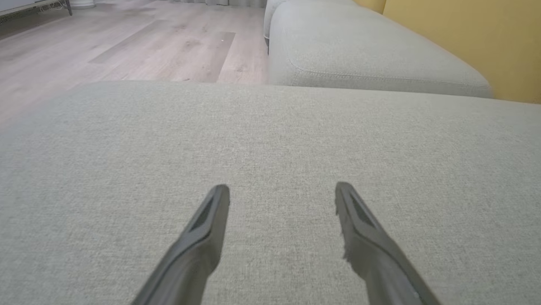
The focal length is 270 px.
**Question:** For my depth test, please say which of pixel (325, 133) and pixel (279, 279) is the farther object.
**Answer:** pixel (325, 133)

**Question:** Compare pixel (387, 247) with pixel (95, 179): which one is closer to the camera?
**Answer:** pixel (387, 247)

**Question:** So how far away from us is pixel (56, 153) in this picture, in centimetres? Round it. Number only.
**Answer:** 28

